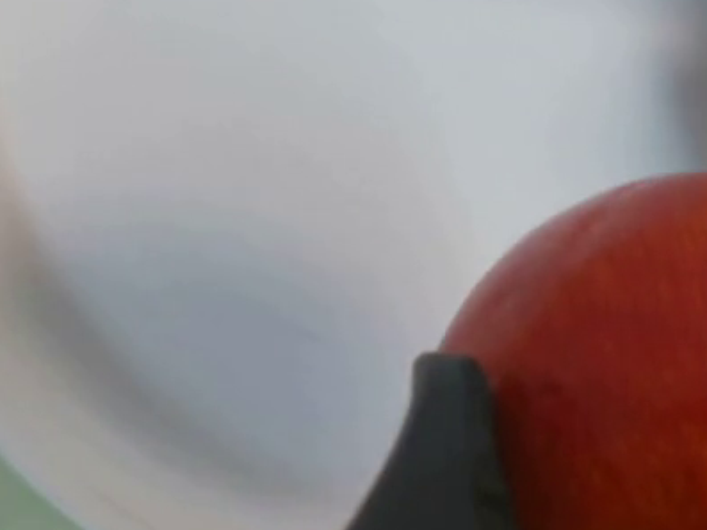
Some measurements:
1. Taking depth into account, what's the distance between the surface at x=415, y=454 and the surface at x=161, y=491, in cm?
13.1 centimeters
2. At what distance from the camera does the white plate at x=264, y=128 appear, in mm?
219 millimeters
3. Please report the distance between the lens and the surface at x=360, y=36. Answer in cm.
21.8 centimeters
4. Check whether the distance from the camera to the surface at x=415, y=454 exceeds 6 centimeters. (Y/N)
Y
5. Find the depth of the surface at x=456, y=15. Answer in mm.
218 millimeters
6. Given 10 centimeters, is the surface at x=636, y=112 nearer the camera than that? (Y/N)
N
